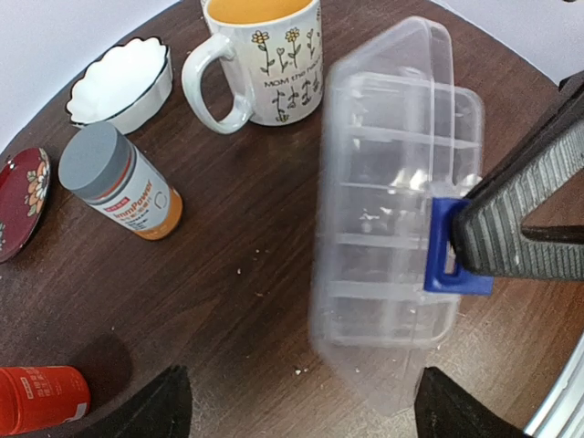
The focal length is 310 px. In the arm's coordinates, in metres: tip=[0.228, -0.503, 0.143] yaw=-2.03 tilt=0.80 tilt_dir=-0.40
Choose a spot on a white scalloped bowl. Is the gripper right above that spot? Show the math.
White scalloped bowl: pixel (126, 86)
Going straight down, the gripper lands at: (312, 363)
Gap right in the picture ≈ -0.223 m
Gap up in the picture ≈ 0.289 m
Picture right, in the arm's axes = (cos(yaw), sin(yaw)) = (cos(-2.03), sin(-2.03)) = (-0.443, -0.896)
Picture up, in the arm's axes = (-sin(yaw), cos(yaw)) = (0.896, -0.443)
Move = gap right × picture right + gap up × picture up = -0.223 × (-0.443, -0.896) + 0.289 × (0.896, -0.443) = (0.358, 0.072) m
Goal = tip + move = (0.228, -0.503) + (0.358, 0.072) = (0.586, -0.431) m
Distance to move = √(0.358² + 0.072²) = 0.365 m
Lined up (within 0.02 m)? 0.365 ≥ 0.02, so no
